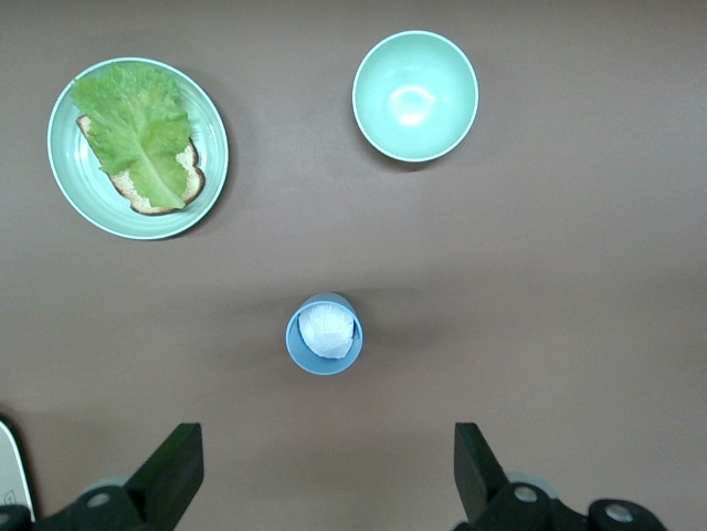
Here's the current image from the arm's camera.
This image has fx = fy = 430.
Question: For the pale green bowl at column 415, row 87 to end up at the green plate at column 86, row 187, does it shift right or left?
Answer: left

Question: Does the pale green bowl at column 415, row 87 come in narrower than 20 cm? Write 1 for yes and 0 for no.
Answer: 1

Question: With the grey-blue cup at column 320, row 365 as the goal, is the required motion of the green plate at column 86, row 187 to the left or to the right in the image?
Answer: right

Question: Tell me whether the pale green bowl at column 415, row 87 needs to go down or up in the image to reach the grey-blue cup at column 320, row 365.
Answer: down

